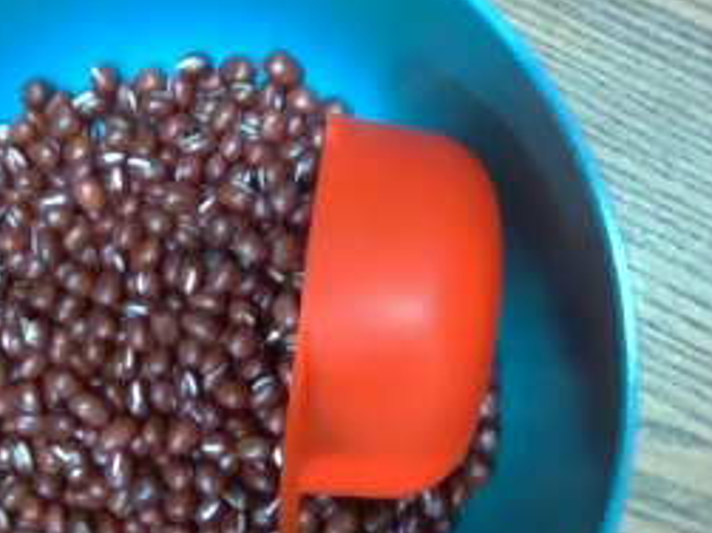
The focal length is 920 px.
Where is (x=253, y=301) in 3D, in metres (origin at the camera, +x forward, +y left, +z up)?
(0.189, 0.021, -0.007)

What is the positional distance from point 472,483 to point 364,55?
0.291 ft

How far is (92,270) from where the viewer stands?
0.624 feet

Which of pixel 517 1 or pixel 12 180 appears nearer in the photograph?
pixel 12 180

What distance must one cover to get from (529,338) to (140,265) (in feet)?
0.261

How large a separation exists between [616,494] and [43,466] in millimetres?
117

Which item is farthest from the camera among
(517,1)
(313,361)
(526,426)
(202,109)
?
(517,1)

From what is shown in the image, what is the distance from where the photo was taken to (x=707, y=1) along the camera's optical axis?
0.793 ft

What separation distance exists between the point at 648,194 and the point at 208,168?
11.6 cm

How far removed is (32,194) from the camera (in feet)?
0.645

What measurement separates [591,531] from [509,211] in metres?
0.061

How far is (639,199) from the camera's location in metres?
0.240

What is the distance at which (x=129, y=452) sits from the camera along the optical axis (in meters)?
0.186

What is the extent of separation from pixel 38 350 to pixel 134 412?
0.025 meters

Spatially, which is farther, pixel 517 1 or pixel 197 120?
pixel 517 1

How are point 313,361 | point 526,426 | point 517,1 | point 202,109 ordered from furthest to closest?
point 517,1 → point 202,109 → point 526,426 → point 313,361

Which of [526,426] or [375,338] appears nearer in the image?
[375,338]

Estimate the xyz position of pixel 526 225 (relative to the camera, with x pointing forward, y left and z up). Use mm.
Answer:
(167, -30, 7)

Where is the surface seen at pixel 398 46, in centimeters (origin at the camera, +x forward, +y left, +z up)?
(17.2, -0.8, 4.0)

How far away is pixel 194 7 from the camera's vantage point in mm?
186

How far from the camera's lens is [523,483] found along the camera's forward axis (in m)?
0.171

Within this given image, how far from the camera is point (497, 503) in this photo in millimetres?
178

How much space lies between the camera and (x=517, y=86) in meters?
0.142
